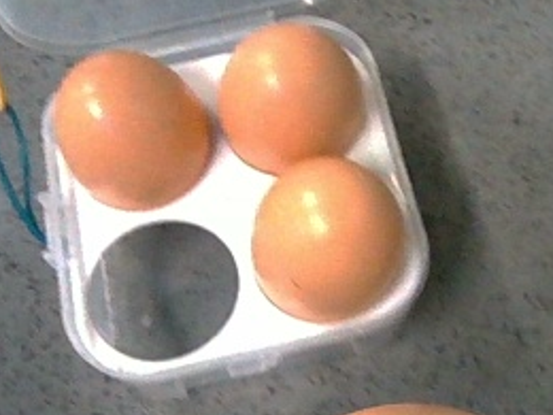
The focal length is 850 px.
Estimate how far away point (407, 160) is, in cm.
27.7
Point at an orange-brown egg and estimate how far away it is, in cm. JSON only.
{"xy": [132, 128], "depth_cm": 22.2}
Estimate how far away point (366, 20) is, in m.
0.301
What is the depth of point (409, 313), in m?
0.256
